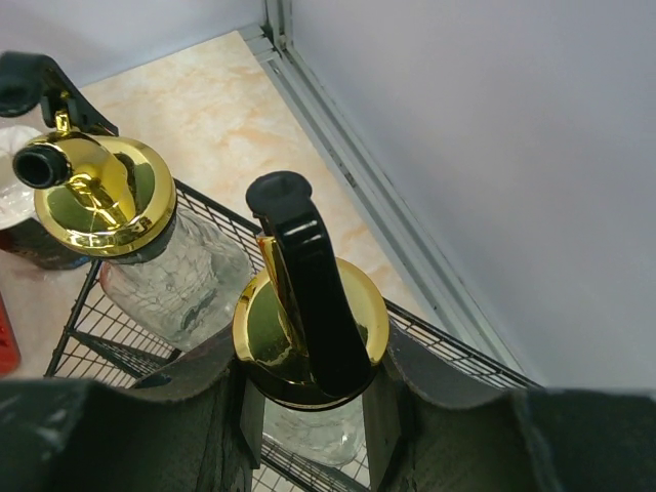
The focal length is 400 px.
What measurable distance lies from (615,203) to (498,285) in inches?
6.75

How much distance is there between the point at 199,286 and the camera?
0.527 feet

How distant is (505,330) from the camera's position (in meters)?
0.426

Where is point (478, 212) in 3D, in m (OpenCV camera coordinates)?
(0.146, -0.036, 0.389)

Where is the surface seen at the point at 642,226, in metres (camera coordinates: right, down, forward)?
(0.196, -0.015, 0.248)

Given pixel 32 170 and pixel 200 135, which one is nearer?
pixel 32 170

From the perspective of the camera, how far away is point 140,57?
1.695 feet

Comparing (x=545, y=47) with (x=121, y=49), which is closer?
(x=545, y=47)

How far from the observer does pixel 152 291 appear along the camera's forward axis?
0.152 meters

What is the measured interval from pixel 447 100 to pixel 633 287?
206 mm

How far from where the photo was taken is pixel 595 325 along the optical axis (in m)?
0.321

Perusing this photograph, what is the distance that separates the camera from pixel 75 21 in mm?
446

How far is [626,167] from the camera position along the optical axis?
0.784ft

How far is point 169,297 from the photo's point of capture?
0.517ft

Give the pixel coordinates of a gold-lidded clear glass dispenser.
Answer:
(309, 309)

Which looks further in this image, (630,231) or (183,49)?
(183,49)

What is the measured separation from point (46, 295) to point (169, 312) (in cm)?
31.7

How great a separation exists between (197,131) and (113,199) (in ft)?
1.341
